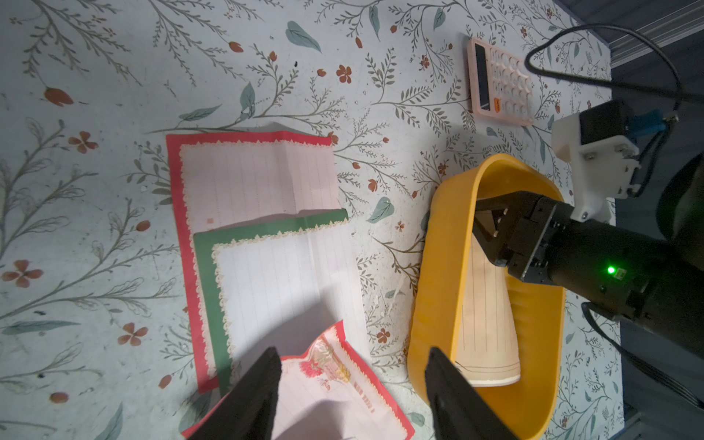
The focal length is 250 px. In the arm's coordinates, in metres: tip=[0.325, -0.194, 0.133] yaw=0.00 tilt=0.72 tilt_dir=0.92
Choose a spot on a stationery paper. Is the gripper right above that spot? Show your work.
Stationery paper: pixel (281, 274)
Spot straight below the gripper: (285, 300)
Gap right in the image ≈ -0.004 m
Gap up in the image ≈ 0.019 m
Image right, in the arm's axes = (cos(yaw), sin(yaw)) = (cos(0.00), sin(0.00)) = (1.000, 0.000)
Image up, in the arm's axes = (-sin(yaw), cos(yaw)) = (0.000, 1.000)
Move = gap right · image right + gap up · image up = -0.004 · (1.000, 0.000) + 0.019 · (0.000, 1.000) = (-0.004, 0.019) m
New position = tip + move = (0.325, -0.194) + (-0.004, 0.019) = (0.321, -0.175) m
Distance to move = √((-0.004)² + 0.019²) = 0.019 m
Lined up (within 0.02 m)? 0.019 < 0.02, so yes
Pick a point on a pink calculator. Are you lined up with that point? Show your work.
Pink calculator: pixel (499, 87)
Spot straight below the gripper: (285, 300)
Gap right in the image ≈ 0.254 m
Gap up in the image ≈ 0.222 m
Image right, in the arm's axes = (cos(yaw), sin(yaw)) = (cos(0.00), sin(0.00)) = (1.000, 0.000)
Image up, in the arm's axes = (-sin(yaw), cos(yaw)) = (0.000, 1.000)
Move = gap right · image right + gap up · image up = 0.254 · (1.000, 0.000) + 0.222 · (0.000, 1.000) = (0.254, 0.222) m
New position = tip + move = (0.325, -0.194) + (0.254, 0.222) = (0.579, 0.028) m
Distance to move = √(0.254² + 0.222²) = 0.337 m
Lined up (within 0.02 m)? 0.337 ≥ 0.02, so no
